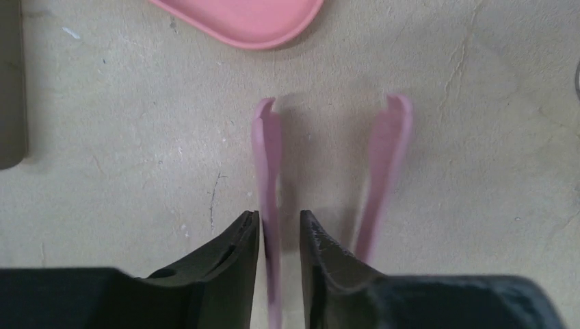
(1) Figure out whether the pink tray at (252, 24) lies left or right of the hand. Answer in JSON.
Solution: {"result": "left"}
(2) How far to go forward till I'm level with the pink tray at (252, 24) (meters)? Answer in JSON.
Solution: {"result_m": 0.069}
